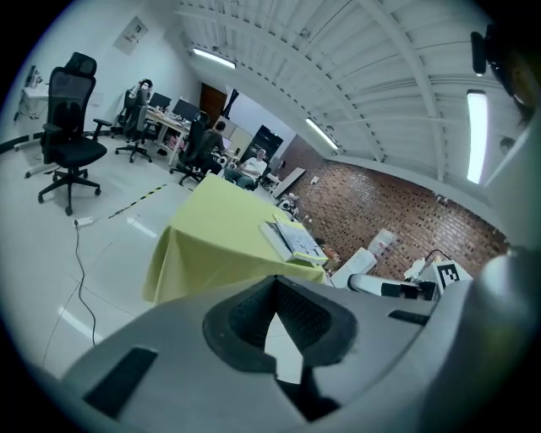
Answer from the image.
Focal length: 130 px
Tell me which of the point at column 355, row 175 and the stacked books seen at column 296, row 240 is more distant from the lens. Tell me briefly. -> the point at column 355, row 175
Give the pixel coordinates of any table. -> column 222, row 221
